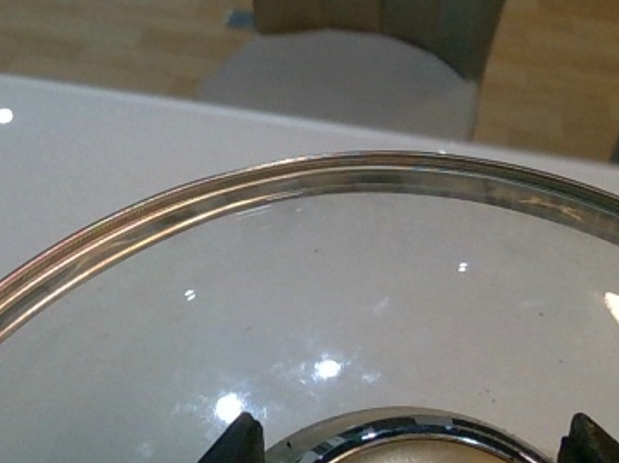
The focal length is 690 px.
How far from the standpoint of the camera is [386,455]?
0.266 feet

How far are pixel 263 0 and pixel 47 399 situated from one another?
1.236m

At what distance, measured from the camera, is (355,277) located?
0.188 m

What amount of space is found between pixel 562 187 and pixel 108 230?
117 millimetres

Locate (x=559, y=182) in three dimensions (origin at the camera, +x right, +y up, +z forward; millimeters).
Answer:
(65, 13, 177)

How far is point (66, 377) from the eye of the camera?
172 millimetres

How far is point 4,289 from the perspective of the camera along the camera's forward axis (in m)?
0.165

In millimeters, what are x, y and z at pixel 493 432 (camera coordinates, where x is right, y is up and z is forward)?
(23, -25, 83)

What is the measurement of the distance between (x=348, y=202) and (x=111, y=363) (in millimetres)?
75

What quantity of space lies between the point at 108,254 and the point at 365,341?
7.1 centimetres

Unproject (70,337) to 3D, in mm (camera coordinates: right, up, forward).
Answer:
(-59, -27, 172)

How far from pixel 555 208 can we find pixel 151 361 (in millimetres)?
113

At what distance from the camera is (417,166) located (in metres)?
0.186

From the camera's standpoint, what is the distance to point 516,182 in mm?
181

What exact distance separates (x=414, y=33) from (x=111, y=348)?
1.241 meters

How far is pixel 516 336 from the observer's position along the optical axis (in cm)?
18.3

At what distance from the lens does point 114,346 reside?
6.96 inches

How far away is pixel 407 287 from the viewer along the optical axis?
0.617 feet
